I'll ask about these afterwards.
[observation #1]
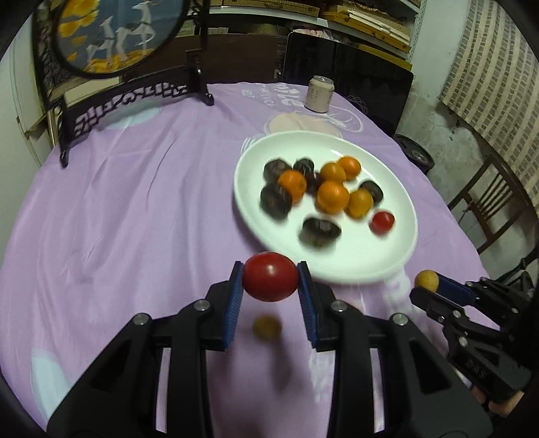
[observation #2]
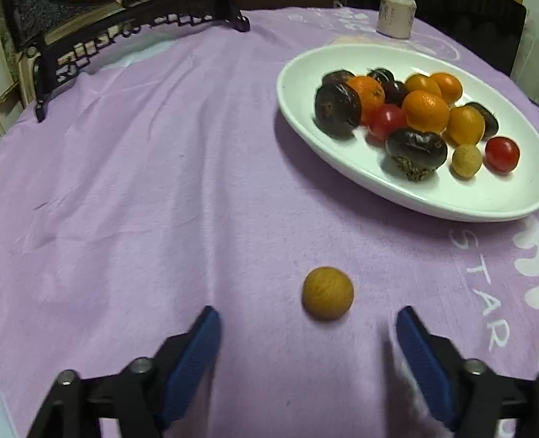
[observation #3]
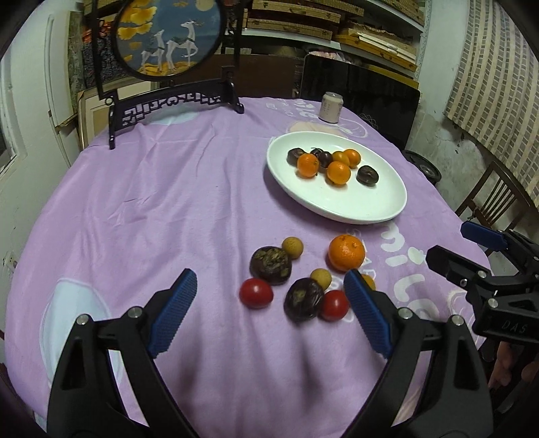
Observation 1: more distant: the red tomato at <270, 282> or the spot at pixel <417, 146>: The spot at pixel <417, 146>.
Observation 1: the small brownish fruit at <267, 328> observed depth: 15.6 centimeters.
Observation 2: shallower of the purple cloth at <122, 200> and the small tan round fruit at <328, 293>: The small tan round fruit.
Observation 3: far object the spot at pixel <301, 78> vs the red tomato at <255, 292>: The spot at pixel <301, 78>.
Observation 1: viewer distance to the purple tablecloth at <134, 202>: 22.6 centimeters.
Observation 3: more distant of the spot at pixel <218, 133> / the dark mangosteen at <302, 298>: The spot at pixel <218, 133>.
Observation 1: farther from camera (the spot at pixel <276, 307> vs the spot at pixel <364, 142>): The spot at pixel <364, 142>.
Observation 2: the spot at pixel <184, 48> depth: 38.2 centimeters.
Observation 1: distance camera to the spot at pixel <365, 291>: 20.3 centimeters.
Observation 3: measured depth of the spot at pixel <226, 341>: 16.0 centimeters.
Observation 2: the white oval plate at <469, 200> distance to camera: 16.5 centimeters.
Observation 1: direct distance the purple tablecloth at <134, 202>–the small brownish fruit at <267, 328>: 21.6 centimeters.
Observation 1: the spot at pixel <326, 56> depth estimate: 87.5 centimeters.
